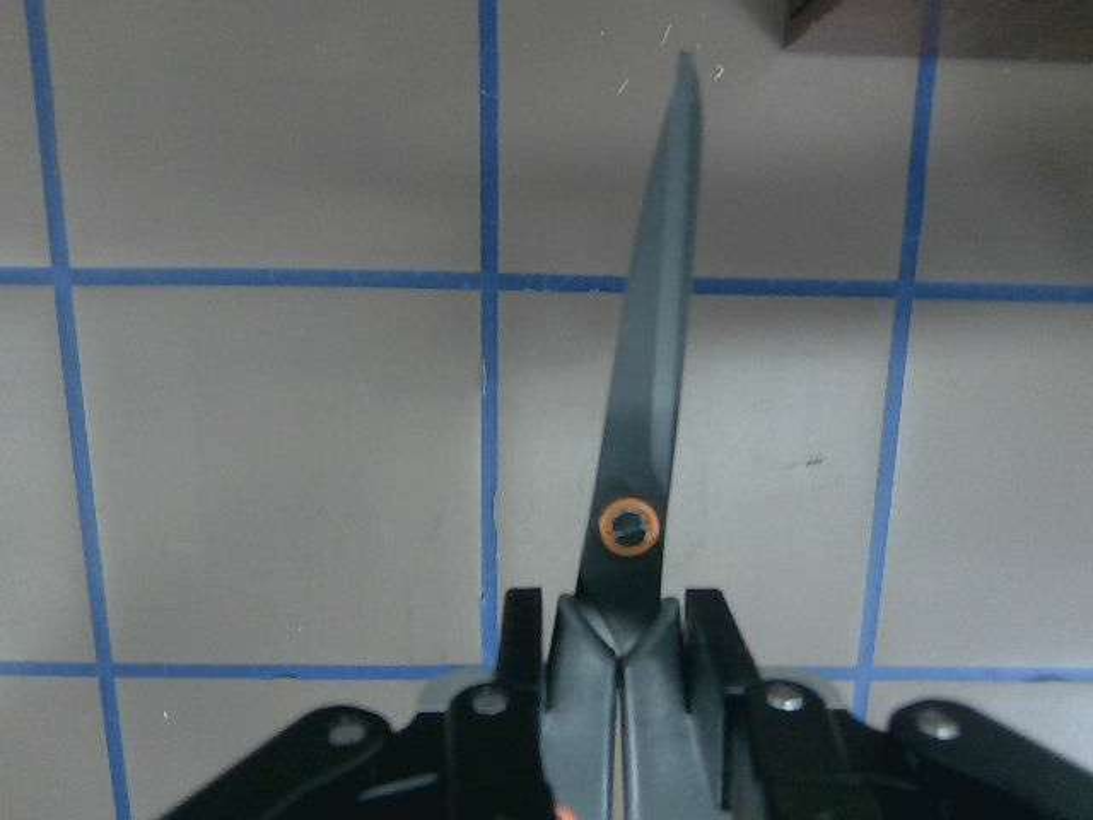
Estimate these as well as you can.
What is the real-world size of the blade at its longest (meters)? Round it. Tell me briefly.
Measured along its longest side, the blade is about 0.10m.

